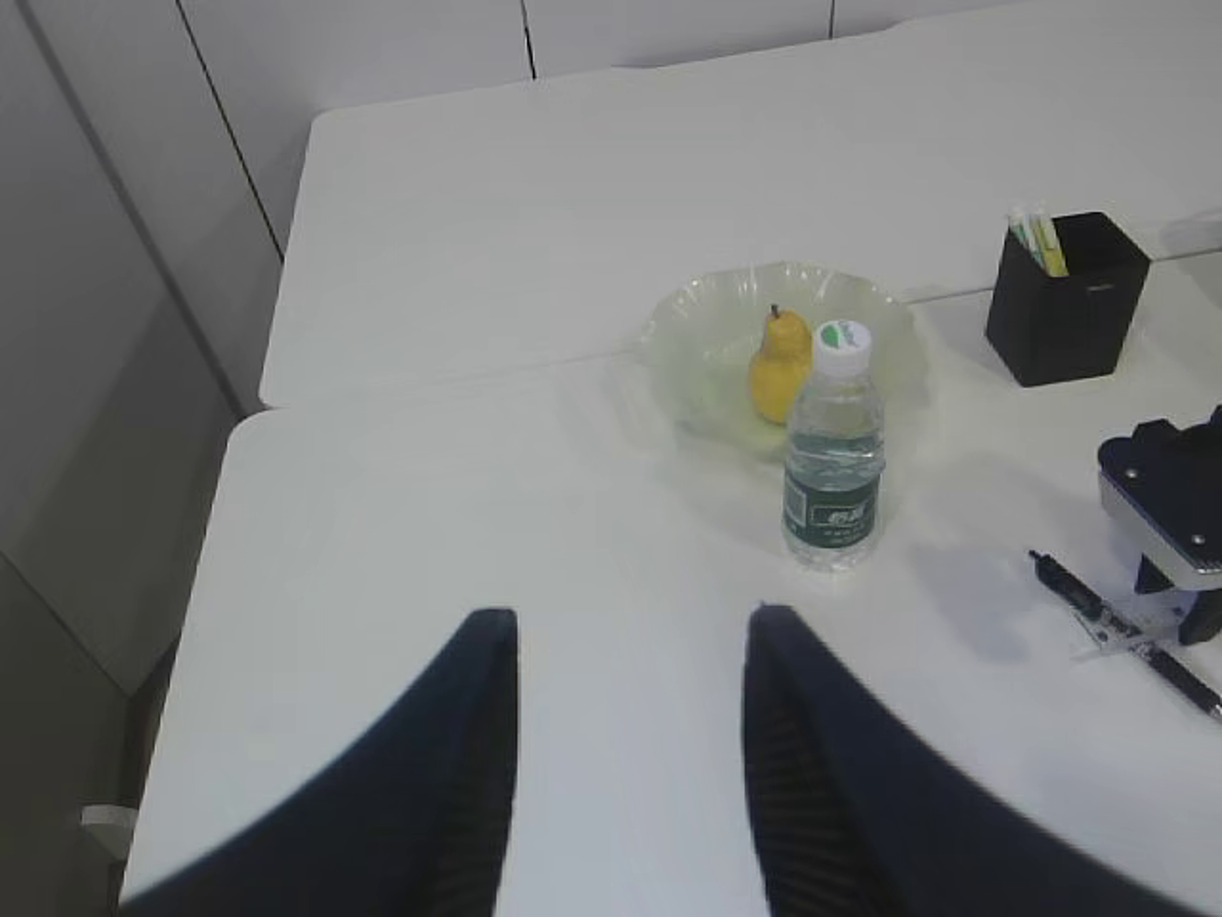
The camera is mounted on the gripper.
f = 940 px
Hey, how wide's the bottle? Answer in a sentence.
I'd put it at 55 millimeters.
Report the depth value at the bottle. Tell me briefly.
Close to 548 millimeters.
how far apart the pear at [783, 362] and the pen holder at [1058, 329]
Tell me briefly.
Somewhere around 202 millimeters.
